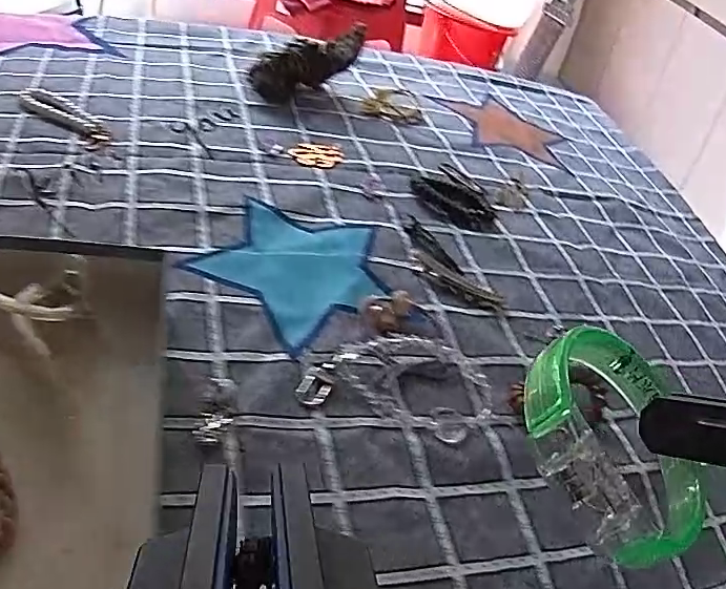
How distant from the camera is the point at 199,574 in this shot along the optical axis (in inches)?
3.14

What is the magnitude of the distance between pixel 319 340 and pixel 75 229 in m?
0.154

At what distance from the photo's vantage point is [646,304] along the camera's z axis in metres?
0.455

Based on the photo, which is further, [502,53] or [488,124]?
[502,53]

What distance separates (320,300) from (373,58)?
422 millimetres

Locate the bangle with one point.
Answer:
(606,438)

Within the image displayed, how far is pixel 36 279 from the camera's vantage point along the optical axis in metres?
0.272

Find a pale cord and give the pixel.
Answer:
(28,307)

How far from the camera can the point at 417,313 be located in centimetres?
36.8

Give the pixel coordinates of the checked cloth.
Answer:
(563, 543)

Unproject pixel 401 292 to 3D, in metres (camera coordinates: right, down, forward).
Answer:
(0.022, -0.001, 0.361)

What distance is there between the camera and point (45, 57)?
0.508 metres

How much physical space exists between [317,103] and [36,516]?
0.426m

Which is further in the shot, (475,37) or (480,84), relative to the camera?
(475,37)

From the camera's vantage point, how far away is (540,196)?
530mm

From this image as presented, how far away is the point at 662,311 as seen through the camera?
1.493 feet

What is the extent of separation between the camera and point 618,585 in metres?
0.268

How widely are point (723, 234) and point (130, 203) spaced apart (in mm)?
1532

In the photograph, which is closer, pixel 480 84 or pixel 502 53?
pixel 480 84

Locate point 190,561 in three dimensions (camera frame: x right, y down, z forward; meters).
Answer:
(-0.023, 0.037, 0.083)
